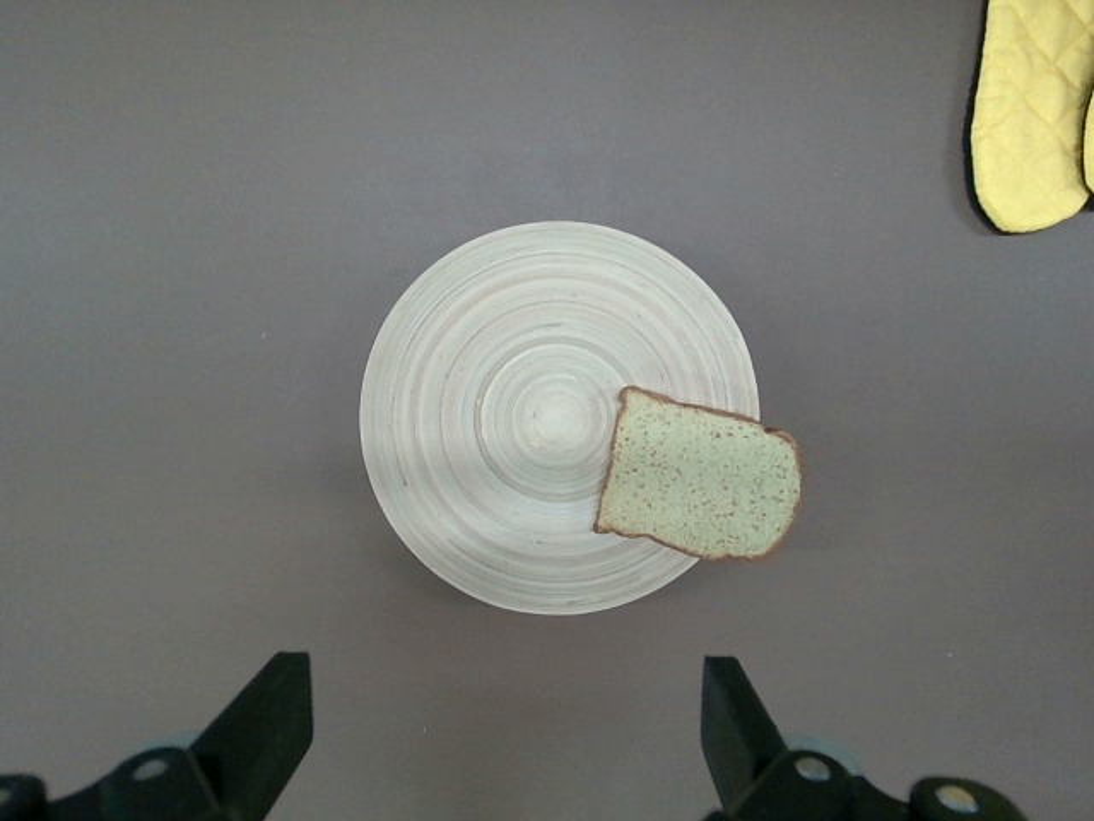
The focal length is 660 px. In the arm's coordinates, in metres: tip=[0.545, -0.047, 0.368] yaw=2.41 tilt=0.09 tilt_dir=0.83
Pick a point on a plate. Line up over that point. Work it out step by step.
Plate: pixel (496, 428)
Going straight down, the gripper lands at: (540, 414)
Offset right in the picture ≈ -0.035 m
Offset up in the picture ≈ -0.009 m
Picture right, in the arm's axes = (cos(yaw), sin(yaw)) = (cos(2.41), sin(2.41)) = (-0.744, 0.668)
Picture up, in the arm's axes = (-sin(yaw), cos(yaw)) = (-0.668, -0.744)
Move = offset right * picture right + offset up * picture up = -0.035 * (-0.744, 0.668) + (-0.009) * (-0.668, -0.744) = (0.032, -0.017) m
Goal = tip + move = (0.545, -0.047) + (0.032, -0.017) = (0.577, -0.064) m
Distance to move = sqrt(0.032^2 + (-0.017)^2) = 0.036 m
Lined up before the move (within 0.02 m)? 0.036 >= 0.02, so no
